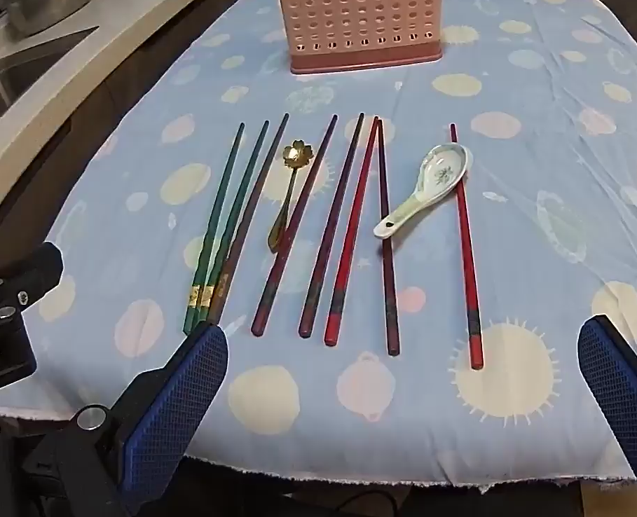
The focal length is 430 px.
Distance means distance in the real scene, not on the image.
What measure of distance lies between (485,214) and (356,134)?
149 millimetres

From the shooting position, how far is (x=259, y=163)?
1.305 ft

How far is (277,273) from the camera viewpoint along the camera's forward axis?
0.32 meters

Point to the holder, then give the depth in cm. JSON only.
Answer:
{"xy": [360, 12], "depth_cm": 42.4}

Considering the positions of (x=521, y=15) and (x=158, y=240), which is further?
(x=521, y=15)

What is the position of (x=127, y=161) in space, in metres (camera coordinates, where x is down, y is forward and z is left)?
(-0.100, 0.446, 0.217)

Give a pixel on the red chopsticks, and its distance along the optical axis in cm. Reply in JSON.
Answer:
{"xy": [352, 223], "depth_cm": 33.1}

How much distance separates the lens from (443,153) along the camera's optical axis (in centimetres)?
35.7

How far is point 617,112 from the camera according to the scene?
0.36 meters

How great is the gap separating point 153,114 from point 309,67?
0.671 ft

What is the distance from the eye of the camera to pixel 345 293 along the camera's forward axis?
29.5 cm

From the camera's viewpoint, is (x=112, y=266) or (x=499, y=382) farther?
(x=112, y=266)

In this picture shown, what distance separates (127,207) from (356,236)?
0.753 feet

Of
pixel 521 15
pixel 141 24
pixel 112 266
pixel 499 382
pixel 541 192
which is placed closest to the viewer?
pixel 499 382

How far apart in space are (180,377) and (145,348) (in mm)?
231

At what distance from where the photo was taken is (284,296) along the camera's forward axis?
30.5cm

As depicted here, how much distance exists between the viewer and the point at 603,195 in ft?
0.99

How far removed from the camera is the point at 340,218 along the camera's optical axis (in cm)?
34.0

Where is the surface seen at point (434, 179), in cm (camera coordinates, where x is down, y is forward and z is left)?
(-6.4, 34.3, -9.4)
